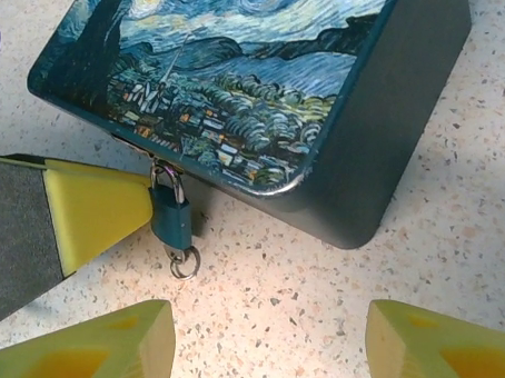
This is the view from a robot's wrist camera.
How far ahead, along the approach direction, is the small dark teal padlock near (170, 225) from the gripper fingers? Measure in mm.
98
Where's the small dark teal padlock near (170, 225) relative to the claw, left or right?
left
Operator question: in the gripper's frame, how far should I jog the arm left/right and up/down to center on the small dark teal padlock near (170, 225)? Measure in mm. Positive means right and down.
[-44, 43]
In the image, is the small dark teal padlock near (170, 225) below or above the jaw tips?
above
